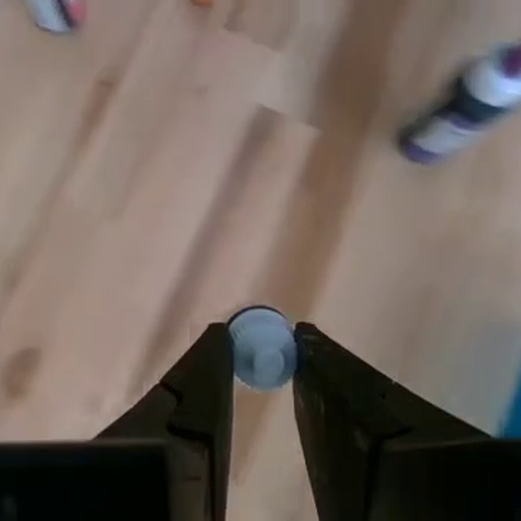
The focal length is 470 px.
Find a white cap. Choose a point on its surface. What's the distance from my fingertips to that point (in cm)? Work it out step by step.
Where the fingertips would meet: at (265, 342), depth ≈ 10.9 cm
White cap: at (259, 332), depth ≈ 9.9 cm
Forward = object depth - fingertip depth = 9.9 - 10.9 = -1.0 cm
Right of the fingertips ≈ -0.2 cm
Down from the fingertips ≈ -0.4 cm
Distance = sqrt(forward^2 + right^2 + down^2) = sqrt((-1.0)^2 + (-0.2)^2 + (-0.4)^2) = 1.1 cm
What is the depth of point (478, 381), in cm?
30.4
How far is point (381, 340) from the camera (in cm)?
30.4
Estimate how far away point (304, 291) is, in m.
0.305
